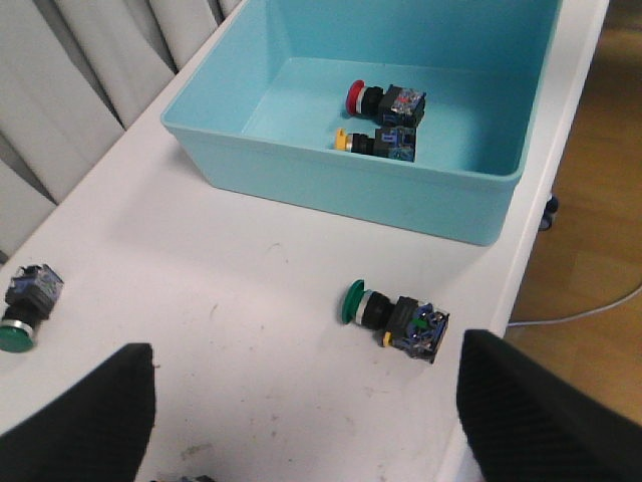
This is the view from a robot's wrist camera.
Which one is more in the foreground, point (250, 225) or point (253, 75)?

Of the two, point (250, 225) and point (253, 75), the one nearest the camera is point (250, 225).

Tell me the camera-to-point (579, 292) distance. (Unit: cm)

Relative to the camera, point (579, 292) sits at a depth of 114.8 cm.

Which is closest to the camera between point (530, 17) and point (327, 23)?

Comparing how far point (530, 17) and point (327, 23) are from the camera, the nearer is point (530, 17).

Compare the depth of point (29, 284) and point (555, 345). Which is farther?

Of point (29, 284) and point (555, 345), the more distant from the viewpoint is point (555, 345).

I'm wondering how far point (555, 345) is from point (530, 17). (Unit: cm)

A straight line from point (530, 17) to point (555, 345) would be 83.5 cm long.

